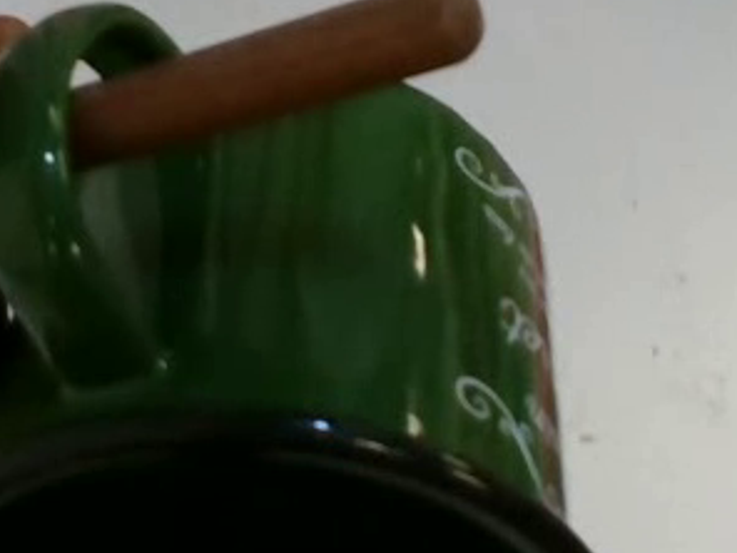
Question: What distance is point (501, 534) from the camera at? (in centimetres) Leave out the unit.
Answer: 16.8

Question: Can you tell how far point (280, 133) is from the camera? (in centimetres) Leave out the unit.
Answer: 18.7

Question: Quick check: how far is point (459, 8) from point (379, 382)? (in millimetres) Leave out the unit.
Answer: 42

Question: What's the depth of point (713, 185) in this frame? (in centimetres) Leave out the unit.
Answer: 55.3

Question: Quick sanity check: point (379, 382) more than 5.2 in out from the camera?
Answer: Yes.

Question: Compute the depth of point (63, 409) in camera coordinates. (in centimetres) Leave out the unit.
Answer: 16.4

